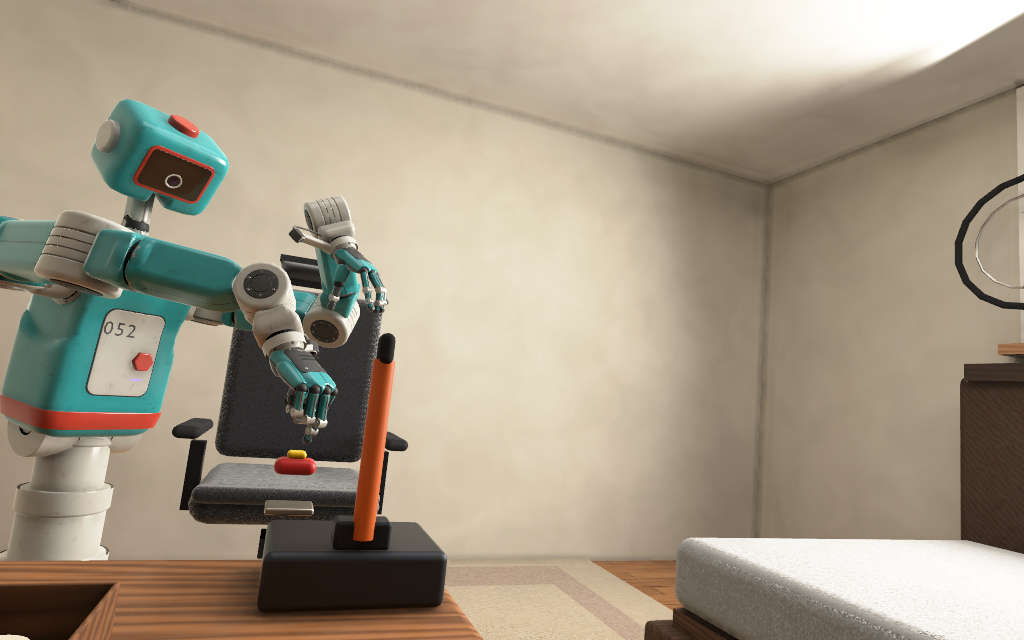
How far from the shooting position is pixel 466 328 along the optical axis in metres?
3.428

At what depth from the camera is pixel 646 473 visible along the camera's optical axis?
3777mm

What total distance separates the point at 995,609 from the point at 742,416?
2.618 metres

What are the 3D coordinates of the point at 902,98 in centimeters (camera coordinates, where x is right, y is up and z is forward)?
(206.6, 117.2, 309.4)

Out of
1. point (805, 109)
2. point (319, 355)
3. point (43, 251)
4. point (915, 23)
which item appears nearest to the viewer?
point (43, 251)

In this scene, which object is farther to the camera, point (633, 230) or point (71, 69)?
point (633, 230)

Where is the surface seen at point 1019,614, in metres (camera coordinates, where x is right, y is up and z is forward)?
(1.285, -0.746, 1.480)

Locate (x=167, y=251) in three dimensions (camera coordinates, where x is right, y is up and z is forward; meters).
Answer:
(-0.367, 0.073, 0.623)

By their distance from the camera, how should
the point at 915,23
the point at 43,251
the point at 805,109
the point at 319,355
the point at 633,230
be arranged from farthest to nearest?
the point at 633,230 → the point at 805,109 → the point at 915,23 → the point at 319,355 → the point at 43,251

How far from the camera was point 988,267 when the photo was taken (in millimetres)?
2902

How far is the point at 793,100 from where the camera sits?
3.214 metres

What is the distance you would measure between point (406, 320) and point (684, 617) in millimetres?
2047

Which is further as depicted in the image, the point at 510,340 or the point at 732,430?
the point at 732,430

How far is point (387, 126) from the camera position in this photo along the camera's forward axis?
336.6cm

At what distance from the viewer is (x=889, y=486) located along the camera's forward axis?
3.215 metres

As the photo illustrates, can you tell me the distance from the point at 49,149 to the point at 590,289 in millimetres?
2931

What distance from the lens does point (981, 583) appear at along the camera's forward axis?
1770mm

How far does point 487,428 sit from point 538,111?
1957mm

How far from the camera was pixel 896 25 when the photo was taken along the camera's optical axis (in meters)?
2.548

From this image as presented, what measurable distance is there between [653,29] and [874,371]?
7.516ft

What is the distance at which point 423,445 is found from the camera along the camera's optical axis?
129.02 inches

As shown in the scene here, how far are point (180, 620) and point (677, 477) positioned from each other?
3.747 m

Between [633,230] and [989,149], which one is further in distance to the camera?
[633,230]
